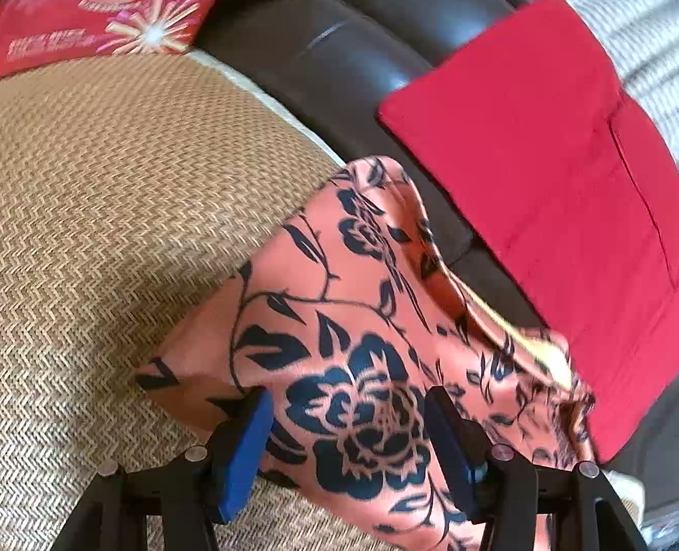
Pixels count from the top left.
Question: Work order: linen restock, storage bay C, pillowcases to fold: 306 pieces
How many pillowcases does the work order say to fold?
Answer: 306 pieces

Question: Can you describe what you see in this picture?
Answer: A piece of salmon-pink fabric with dark flowers lies on a woven tan surface in front of the gripper, with a red cushion-like item and dark, shiny upholstery behind it.

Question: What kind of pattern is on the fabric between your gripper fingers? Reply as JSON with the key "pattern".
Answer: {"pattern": "floral"}

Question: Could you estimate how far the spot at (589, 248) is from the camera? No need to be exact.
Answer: 38 centimetres.

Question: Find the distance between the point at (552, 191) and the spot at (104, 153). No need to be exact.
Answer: 51 centimetres.

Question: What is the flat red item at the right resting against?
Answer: It is resting against the dark, shiny upholstery.

